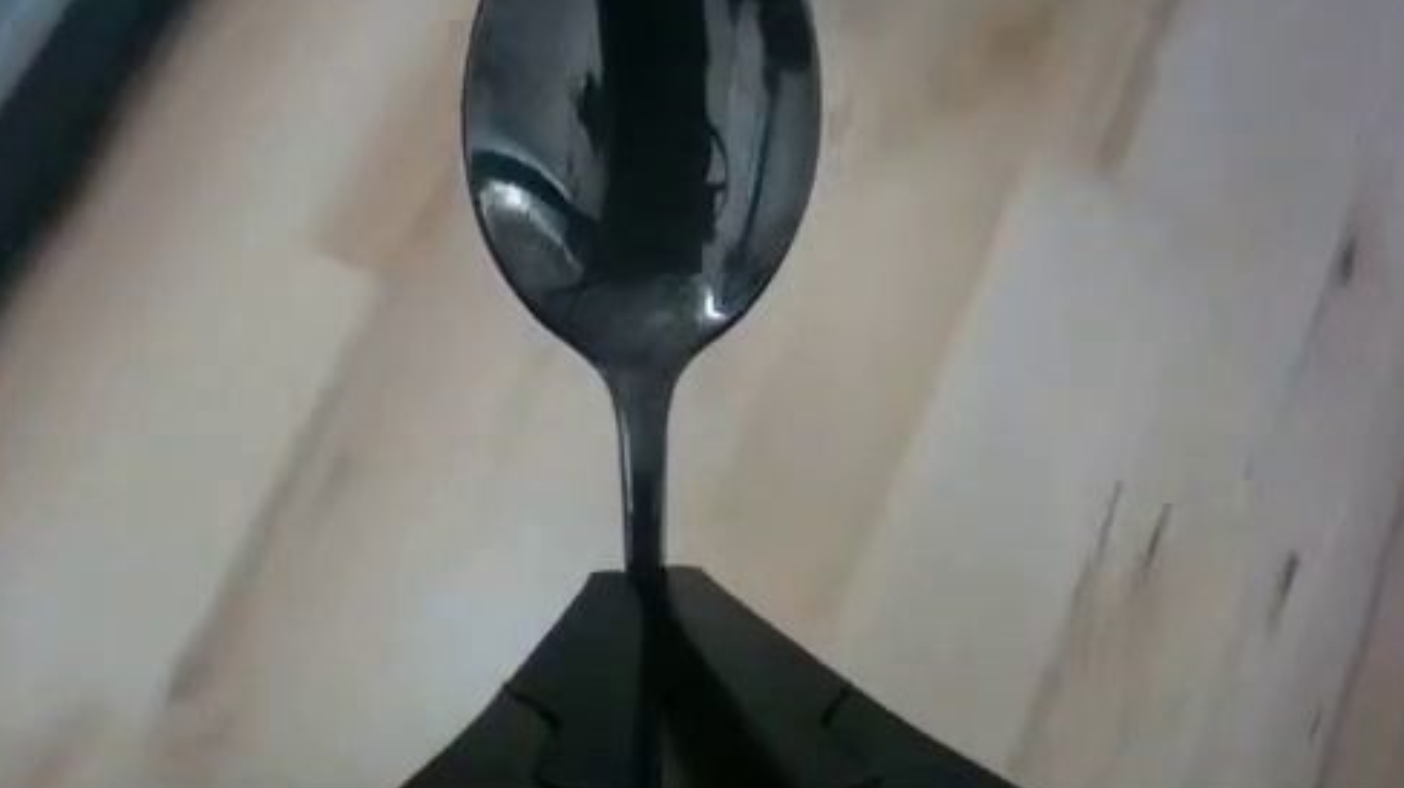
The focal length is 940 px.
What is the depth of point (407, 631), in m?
0.212
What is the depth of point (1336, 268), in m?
0.209
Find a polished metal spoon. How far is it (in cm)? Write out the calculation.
Position in the image: (640, 145)
Edge pixels: (490, 250), (786, 250)
Size in the image = 786 - 490 = 296 px
True size ~ 3.4 cm
Distance = focal length * true size / size in the image = 940 * 3.4 / 296 = 10.8 cm
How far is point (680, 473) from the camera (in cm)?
21.5
